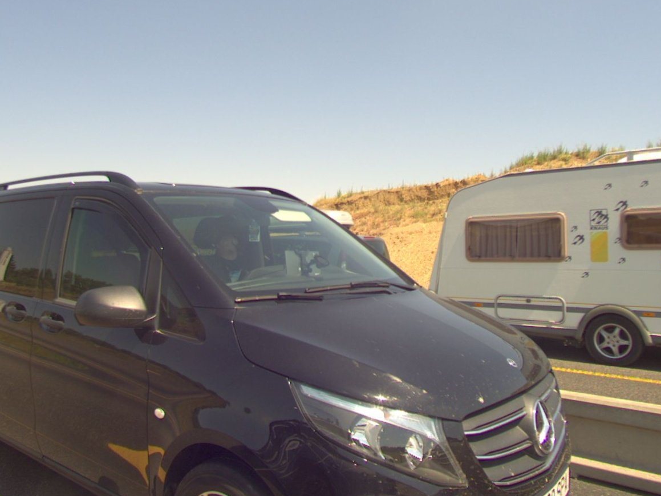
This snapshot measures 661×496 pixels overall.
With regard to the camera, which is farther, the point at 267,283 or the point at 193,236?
the point at 193,236

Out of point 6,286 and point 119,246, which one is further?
point 119,246

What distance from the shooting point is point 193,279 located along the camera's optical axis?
144 inches

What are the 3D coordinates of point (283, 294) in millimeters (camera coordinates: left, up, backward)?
(318, -296, -3728)

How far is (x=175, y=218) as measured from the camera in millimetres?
4556

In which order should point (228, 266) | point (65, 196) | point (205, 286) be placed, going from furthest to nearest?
point (228, 266), point (65, 196), point (205, 286)

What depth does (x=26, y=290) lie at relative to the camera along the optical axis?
13.6ft

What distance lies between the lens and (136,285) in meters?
4.63

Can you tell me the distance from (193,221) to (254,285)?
0.96 m

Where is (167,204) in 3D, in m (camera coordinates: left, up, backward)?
(1.38, 0.35, -4.68)

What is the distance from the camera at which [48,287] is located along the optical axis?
14.1ft

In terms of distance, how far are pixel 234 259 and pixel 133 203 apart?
0.88 m

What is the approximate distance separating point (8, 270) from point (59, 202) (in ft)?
1.96

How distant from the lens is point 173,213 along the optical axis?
442 centimetres

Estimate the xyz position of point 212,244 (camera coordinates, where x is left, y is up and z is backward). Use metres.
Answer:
(0.95, 0.03, -4.47)

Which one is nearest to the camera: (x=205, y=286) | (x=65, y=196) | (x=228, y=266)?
(x=205, y=286)

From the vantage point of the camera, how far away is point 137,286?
465 centimetres

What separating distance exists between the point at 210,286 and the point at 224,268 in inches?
23.8

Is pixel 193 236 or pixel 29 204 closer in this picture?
pixel 29 204

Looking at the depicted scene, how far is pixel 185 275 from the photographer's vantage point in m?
3.58

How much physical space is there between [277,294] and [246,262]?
634mm

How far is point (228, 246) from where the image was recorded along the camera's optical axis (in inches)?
175

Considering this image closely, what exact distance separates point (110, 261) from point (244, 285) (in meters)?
1.46
